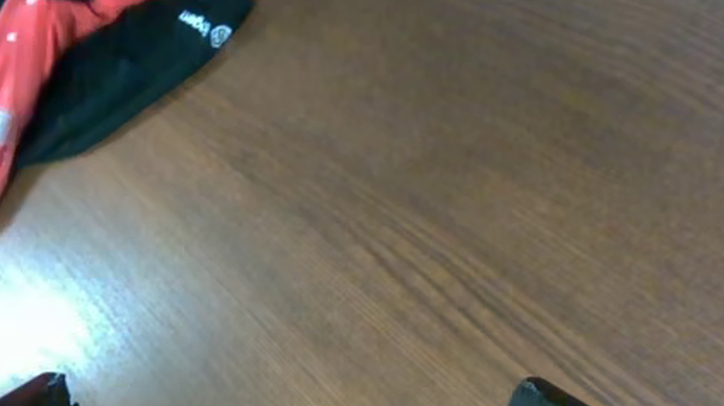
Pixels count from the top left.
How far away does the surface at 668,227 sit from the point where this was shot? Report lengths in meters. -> 0.285 meters
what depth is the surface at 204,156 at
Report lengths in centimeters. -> 37.5 centimeters
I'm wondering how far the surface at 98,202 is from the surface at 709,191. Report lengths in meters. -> 0.372 meters
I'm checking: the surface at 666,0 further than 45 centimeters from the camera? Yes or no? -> no
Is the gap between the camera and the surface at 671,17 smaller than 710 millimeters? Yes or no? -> yes
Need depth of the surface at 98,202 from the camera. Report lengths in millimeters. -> 386 millimeters
